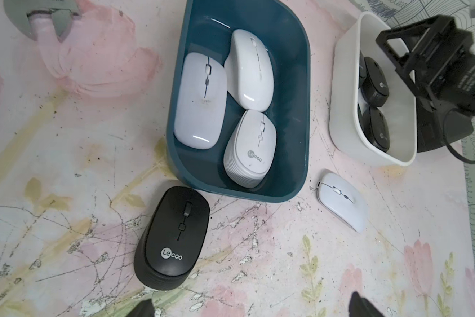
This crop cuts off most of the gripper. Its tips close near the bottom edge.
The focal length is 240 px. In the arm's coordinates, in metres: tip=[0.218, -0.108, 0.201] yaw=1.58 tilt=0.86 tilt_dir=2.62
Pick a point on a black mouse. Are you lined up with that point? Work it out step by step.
Black mouse: pixel (168, 251)
Spot straight below the gripper: (167, 272)
Gap right in the picture ≈ -0.002 m
Gap up in the picture ≈ 0.017 m
Picture right, in the arm's axes = (cos(yaw), sin(yaw)) = (cos(1.58), sin(1.58)) = (-0.009, 1.000)
Picture up, in the arm's axes = (-sin(yaw), cos(yaw)) = (-1.000, -0.009)
Move = gap right · picture right + gap up · picture up = -0.002 · (-0.009, 1.000) + 0.017 · (-1.000, -0.009) = (-0.017, -0.002) m
Goal = tip + move = (0.218, -0.108) + (-0.017, -0.002) = (0.201, -0.110) m
Length of the move = √((-0.017)² + (-0.002)²) = 0.017 m
Lined up (within 0.02 m)? 0.017 < 0.02, so yes
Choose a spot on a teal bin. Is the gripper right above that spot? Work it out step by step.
Teal bin: pixel (227, 5)
Spot straight below the gripper: (167, 272)
Gap right in the picture ≈ 0.047 m
Gap up in the picture ≈ 0.302 m
Picture right, in the arm's axes = (cos(yaw), sin(yaw)) = (cos(1.58), sin(1.58)) = (-0.009, 1.000)
Picture up, in the arm's axes = (-sin(yaw), cos(yaw)) = (-1.000, -0.009)
Move = gap right · picture right + gap up · picture up = 0.047 · (-0.009, 1.000) + 0.302 · (-1.000, -0.009) = (-0.302, 0.044) m
Goal = tip + move = (0.218, -0.108) + (-0.302, 0.044) = (-0.084, -0.064) m
Length of the move = √((-0.302)² + 0.044²) = 0.305 m
Lined up (within 0.02 m)? 0.305 ≥ 0.02, so no
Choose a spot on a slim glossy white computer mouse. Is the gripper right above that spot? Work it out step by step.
Slim glossy white computer mouse: pixel (341, 197)
Spot straight below the gripper: (167, 272)
Gap right in the picture ≈ 0.249 m
Gap up in the picture ≈ 0.087 m
Picture right, in the arm's axes = (cos(yaw), sin(yaw)) = (cos(1.58), sin(1.58)) = (-0.009, 1.000)
Picture up, in the arm's axes = (-sin(yaw), cos(yaw)) = (-1.000, -0.009)
Move = gap right · picture right + gap up · picture up = 0.249 · (-0.009, 1.000) + 0.087 · (-1.000, -0.009) = (-0.089, 0.248) m
Goal = tip + move = (0.218, -0.108) + (-0.089, 0.248) = (0.129, 0.140) m
Length of the move = √((-0.089)² + 0.248²) = 0.263 m
Lined up (within 0.02 m)? 0.263 ≥ 0.02, so no
